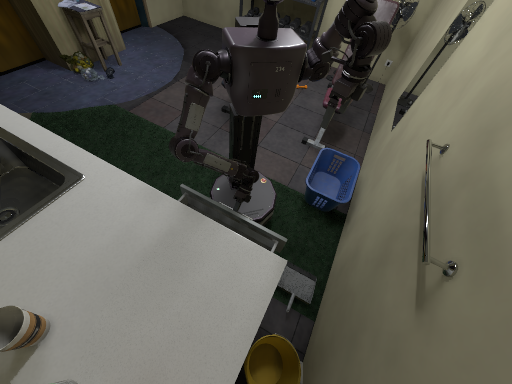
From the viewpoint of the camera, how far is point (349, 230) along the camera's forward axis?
1.662 meters

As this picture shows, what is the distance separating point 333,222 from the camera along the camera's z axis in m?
1.889

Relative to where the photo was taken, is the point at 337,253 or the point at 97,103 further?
the point at 97,103

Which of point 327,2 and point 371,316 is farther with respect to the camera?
point 327,2

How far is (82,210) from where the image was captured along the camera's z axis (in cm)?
74.2

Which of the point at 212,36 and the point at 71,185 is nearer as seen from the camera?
the point at 71,185

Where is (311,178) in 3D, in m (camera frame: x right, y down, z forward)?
(0.526, -0.128, 2.022)

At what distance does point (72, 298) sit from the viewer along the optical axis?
1.941 feet

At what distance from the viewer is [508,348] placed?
1.287 feet

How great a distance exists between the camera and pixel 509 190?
53.8 cm

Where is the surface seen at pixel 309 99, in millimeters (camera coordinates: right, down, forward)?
(755, -1305, 3009)

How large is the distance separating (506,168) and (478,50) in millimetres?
881

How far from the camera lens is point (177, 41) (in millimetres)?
3606

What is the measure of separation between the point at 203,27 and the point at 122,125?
301.7 centimetres

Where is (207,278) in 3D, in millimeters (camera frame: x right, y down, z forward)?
(-150, 268, 660)

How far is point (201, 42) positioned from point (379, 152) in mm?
3496

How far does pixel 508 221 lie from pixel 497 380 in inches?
13.22

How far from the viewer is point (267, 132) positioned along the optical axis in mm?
2497

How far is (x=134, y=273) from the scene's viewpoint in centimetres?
64.5

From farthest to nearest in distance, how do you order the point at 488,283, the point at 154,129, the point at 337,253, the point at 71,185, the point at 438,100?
the point at 154,129
the point at 337,253
the point at 438,100
the point at 71,185
the point at 488,283

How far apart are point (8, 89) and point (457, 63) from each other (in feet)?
13.694

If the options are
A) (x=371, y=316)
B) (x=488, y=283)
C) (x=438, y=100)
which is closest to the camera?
(x=488, y=283)

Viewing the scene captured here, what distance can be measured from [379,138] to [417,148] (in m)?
1.086
